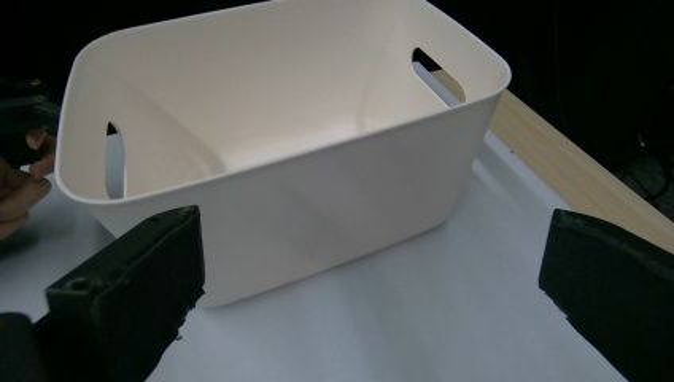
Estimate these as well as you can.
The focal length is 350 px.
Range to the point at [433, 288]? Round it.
It's roughly 11 inches from the lens.
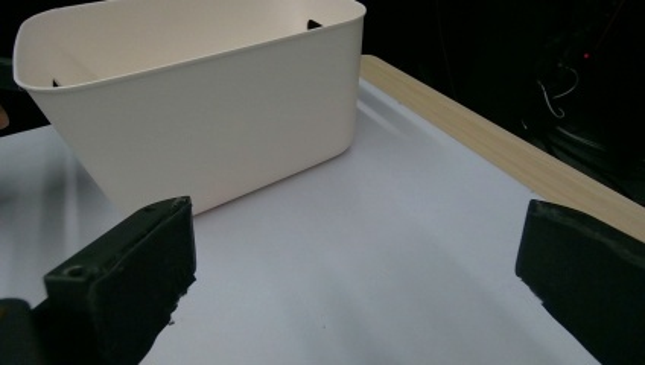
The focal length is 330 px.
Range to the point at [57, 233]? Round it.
It's roughly 12 inches from the lens.
